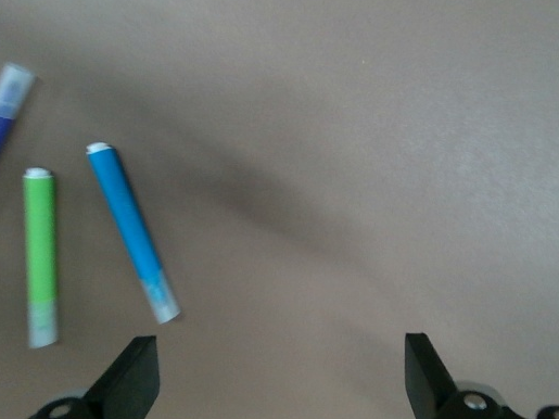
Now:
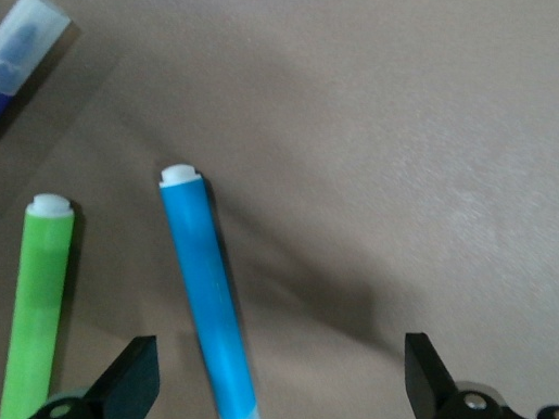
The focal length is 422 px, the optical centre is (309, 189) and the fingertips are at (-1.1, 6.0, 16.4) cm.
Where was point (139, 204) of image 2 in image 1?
[85, 168]
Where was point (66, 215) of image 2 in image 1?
[47, 177]
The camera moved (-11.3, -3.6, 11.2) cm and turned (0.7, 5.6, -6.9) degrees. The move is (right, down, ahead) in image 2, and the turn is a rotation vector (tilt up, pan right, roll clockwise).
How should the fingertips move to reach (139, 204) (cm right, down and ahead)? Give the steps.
Match in image 1: (85, 168)
Lens distortion: small
Corrected for the turn = (85, 168) rotated by (-0.7, -5.6, 6.9) degrees = (34, 141)
Shift in x = 34 − 139 = -105 px
Pixels from centre = 34 − 309 = -275 px
Depth = (focal length × move right − pixels from centre × move ahead) / shift = (422 × (-11.3) − (-275) × 11.2) / (-105) = (-4768.6 − (-3080)) / (-105) = -1688.6 / (-105) = 16.1 cm
Right of the camera = (x − centre x) × depth / focal length = (139 − 309) × 16.1 / 422 = -6.5 cm
Down from the camera = (y − centre y) × depth / focal length = (204 − 189) × 16.1 / 422 = 0.6 cm
From the fingertips = (right, down, depth) − fingertips = (-6.5, 0.6, 16.1) − (-1.1, 6.0, 16.4) = (-5.4, -5.4, -0.3) cm
Is that point where the fingertips would close? no
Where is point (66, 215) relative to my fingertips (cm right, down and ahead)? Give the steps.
Match in image 1: (47, 177)
Lens distortion: too large to triangulate
Depth ≈ 14.6 cm
Right of the camera = (x − centre x) × depth / focal length = (66 − 309) × 14.6 / 422 = -8.4 cm
Down from the camera = (y − centre y) × depth / focal length = (215 − 189) × 14.6 / 422 = 0.9 cm
From the fingertips = (right, down, depth) − fingertips = (-8.4, 0.9, 14.6) − (-1.1, 6.0, 16.4) = (-7.3, -5.1, -1.8) cm
Is that point where the fingertips would close? no
